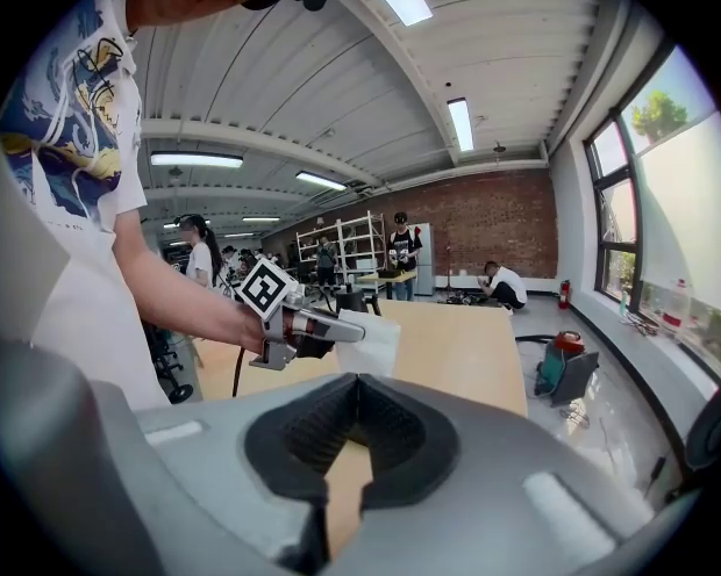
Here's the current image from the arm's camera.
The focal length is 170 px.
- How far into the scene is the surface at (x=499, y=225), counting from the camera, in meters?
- 2.904 meters
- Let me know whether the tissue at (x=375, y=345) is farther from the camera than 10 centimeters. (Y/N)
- Y
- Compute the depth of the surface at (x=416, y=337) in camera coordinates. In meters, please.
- 0.613 meters
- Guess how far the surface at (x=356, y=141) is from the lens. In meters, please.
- 2.327 meters
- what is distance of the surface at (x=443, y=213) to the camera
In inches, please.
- 137.2 inches
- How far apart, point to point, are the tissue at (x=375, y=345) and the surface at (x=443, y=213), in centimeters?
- 407.8 centimeters
